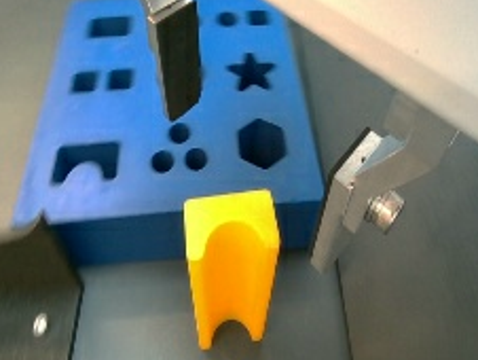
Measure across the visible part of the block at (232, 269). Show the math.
Physical span ≈ 4.4 cm
Edges: (191, 275), (275, 263)
Span in the image = √((275 − 191)² + (275 − 263)²) = 85 px
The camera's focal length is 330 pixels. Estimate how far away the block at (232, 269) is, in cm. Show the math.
Depth = focal length × physical span / span in the image = 330 × 4.4 / 85 = 17.1 cm
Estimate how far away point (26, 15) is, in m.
0.433
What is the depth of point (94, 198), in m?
0.242
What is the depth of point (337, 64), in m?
0.337
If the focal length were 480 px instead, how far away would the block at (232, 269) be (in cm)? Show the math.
Depth = focal length × physical span / span in the image = 480 × 4.4 / 85 = 24.8 cm
